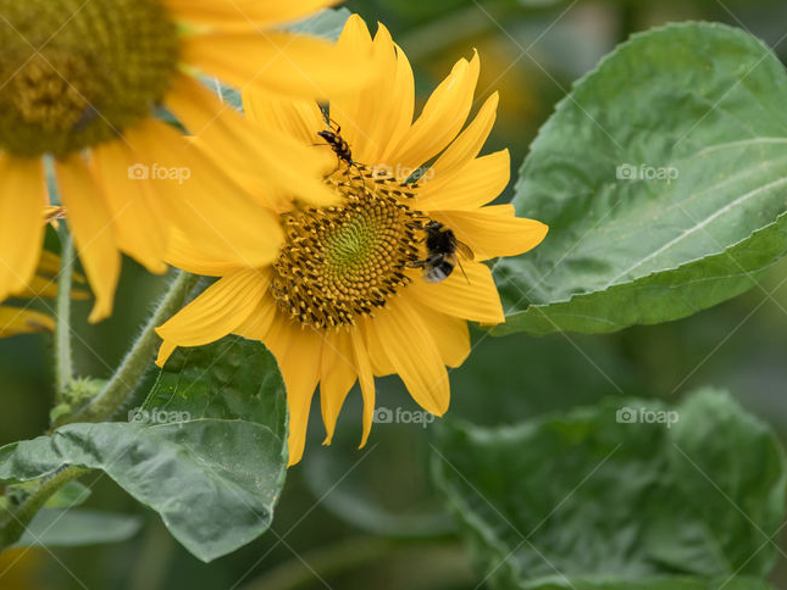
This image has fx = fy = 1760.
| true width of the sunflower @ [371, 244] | 12cm |
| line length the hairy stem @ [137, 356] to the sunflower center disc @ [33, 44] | 10cm |
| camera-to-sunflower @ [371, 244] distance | 48cm |
